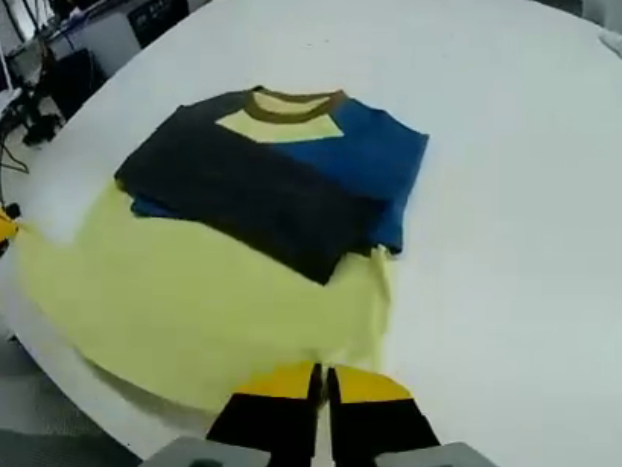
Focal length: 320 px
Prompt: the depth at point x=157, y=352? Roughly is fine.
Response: I'd say 23 cm.

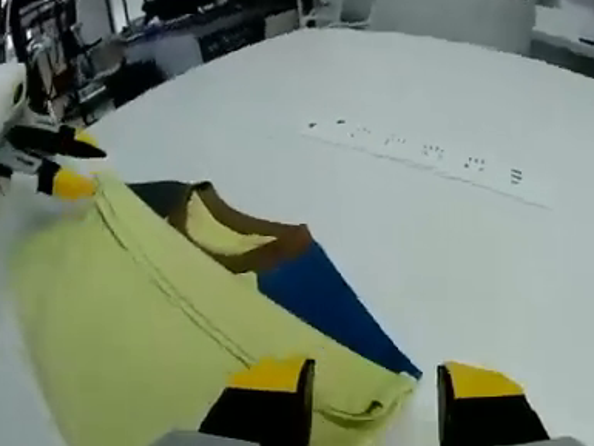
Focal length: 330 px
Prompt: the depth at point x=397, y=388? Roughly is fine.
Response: I'd say 14 cm.

